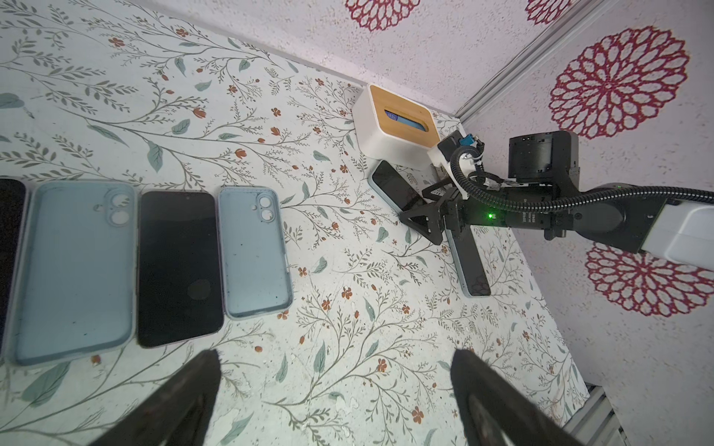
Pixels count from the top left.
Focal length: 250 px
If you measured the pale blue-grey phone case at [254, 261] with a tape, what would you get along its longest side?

About 5.9in

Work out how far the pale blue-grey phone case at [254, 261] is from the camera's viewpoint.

About 11.6in

